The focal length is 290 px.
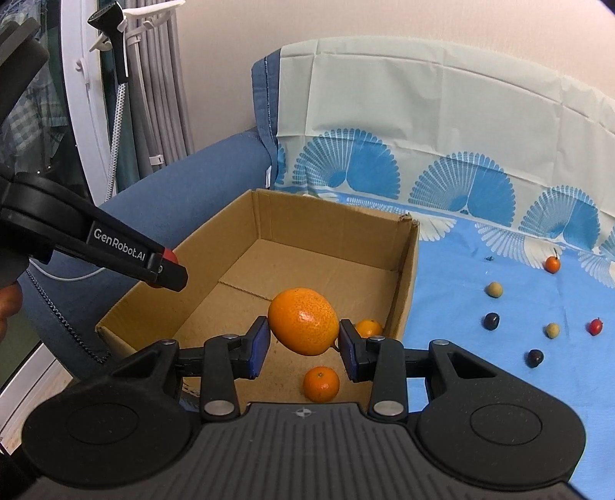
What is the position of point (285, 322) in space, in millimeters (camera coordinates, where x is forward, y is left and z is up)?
(131, 9, -29)

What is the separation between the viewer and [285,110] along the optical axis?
0.650 m

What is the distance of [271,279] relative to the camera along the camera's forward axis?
17.59 inches

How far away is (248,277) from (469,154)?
1.780ft

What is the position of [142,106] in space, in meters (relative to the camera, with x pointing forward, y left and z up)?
(0.671, 0.484, 0.450)

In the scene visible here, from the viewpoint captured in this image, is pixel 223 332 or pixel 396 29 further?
pixel 396 29

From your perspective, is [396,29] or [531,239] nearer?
[531,239]

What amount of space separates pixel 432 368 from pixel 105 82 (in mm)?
1093

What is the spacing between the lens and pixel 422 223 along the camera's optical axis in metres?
0.585

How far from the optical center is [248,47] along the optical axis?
2.434 feet

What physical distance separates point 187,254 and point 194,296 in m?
0.065

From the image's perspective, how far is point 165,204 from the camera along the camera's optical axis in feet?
1.404

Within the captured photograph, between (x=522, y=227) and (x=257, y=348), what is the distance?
72.4cm

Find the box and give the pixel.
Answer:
(408, 277)

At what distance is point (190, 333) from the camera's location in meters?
0.360

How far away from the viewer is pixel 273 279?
0.447 metres

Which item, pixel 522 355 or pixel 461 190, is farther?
pixel 461 190

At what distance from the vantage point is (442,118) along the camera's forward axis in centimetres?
53.7
